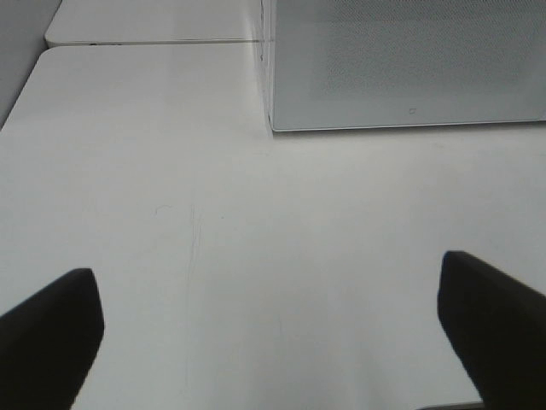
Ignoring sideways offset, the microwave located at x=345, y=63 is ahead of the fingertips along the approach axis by 38.9 cm.
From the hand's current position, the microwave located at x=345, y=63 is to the right.
